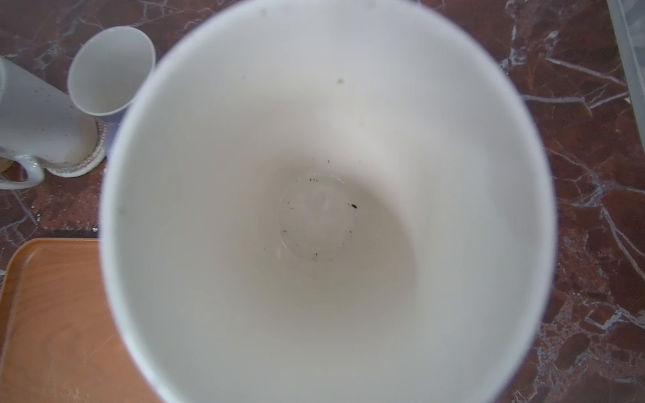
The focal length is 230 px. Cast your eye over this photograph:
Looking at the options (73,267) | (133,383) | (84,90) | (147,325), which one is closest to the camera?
(147,325)

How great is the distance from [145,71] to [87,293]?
25.2cm

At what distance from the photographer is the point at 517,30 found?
0.920 ft

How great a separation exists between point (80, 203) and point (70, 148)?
6.7 centimetres

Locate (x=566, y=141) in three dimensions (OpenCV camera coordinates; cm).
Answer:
(27.8, -6.3, 25.0)

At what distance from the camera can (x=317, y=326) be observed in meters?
0.076

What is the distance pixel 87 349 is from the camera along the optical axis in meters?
0.255

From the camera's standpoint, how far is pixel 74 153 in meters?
0.278

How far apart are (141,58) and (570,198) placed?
47.7 centimetres

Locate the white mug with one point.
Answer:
[38,115]

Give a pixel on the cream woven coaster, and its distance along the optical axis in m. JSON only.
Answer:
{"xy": [92, 157], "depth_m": 0.299}

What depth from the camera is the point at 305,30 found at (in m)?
0.046

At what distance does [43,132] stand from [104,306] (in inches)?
7.47

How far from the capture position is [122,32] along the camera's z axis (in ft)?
0.721

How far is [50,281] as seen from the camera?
0.901ft

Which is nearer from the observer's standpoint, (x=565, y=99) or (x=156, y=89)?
(x=156, y=89)

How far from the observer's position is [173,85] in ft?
0.147

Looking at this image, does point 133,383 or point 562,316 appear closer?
point 562,316

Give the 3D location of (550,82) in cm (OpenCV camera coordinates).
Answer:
(27.6, -13.2, 26.4)
